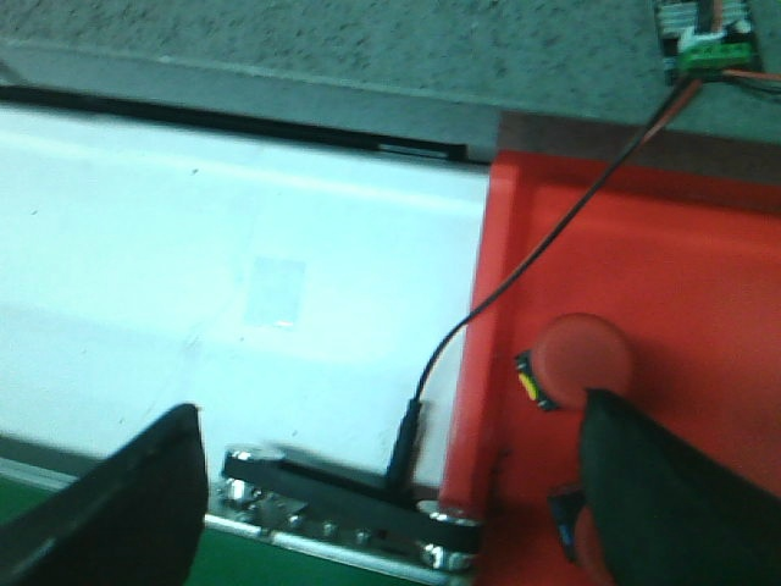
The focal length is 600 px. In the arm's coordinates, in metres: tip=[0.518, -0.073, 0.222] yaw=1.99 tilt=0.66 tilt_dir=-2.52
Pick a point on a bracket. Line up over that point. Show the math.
Bracket: pixel (343, 495)
Where the gripper would land: (451, 448)
Offset right in the picture ≈ -0.044 m
Offset up in the picture ≈ -0.018 m
Picture right, in the arm's axes = (cos(yaw), sin(yaw)) = (cos(1.99), sin(1.99)) = (-0.407, 0.913)
Picture up, in the arm's axes = (-sin(yaw), cos(yaw)) = (-0.913, -0.407)
Move = offset right × picture right + offset up × picture up = -0.044 × (-0.407, 0.913) + (-0.018) × (-0.913, -0.407) = (0.034, -0.033) m
New position = tip + move = (0.518, -0.073) + (0.034, -0.033) = (0.552, -0.106) m
Distance to move = √(0.034² + (-0.033)²) = 0.047 m
Lined up before moving (within 0.02 m)? 0.047 ≥ 0.02, so no
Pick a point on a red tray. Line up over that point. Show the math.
Red tray: pixel (647, 269)
Where the gripper would land: (451, 448)
Offset right in the picture ≈ 0.102 m
Offset up in the picture ≈ 0.085 m
Picture right, in the arm's axes = (cos(yaw), sin(yaw)) = (cos(1.99), sin(1.99)) = (-0.407, 0.913)
Picture up, in the arm's axes = (-sin(yaw), cos(yaw)) = (-0.913, -0.407)
Move = offset right × picture right + offset up × picture up = 0.102 × (-0.407, 0.913) + 0.085 × (-0.913, -0.407) = (-0.119, 0.059) m
New position = tip + move = (0.518, -0.073) + (-0.119, 0.059) = (0.399, -0.014) m
Distance to move = √((-0.119)² + 0.059²) = 0.133 m
Lined up before moving (within 0.02 m)? 0.133 ≥ 0.02, so no
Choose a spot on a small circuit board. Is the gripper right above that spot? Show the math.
Small circuit board: pixel (707, 34)
Where the gripper would land: (451, 448)
Offset right in the picture ≈ 0.105 m
Offset up in the picture ≈ 0.139 m
Picture right, in the arm's axes = (cos(yaw), sin(yaw)) = (cos(1.99), sin(1.99)) = (-0.407, 0.913)
Picture up, in the arm's axes = (-sin(yaw), cos(yaw)) = (-0.913, -0.407)
Move = offset right × picture right + offset up × picture up = 0.105 × (-0.407, 0.913) + 0.139 × (-0.913, -0.407) = (-0.170, 0.039) m
New position = tip + move = (0.518, -0.073) + (-0.170, 0.039) = (0.348, -0.034) m
Distance to move = √((-0.170)² + 0.039²) = 0.174 m
Lined up (within 0.02 m)? 0.174 ≥ 0.02, so no
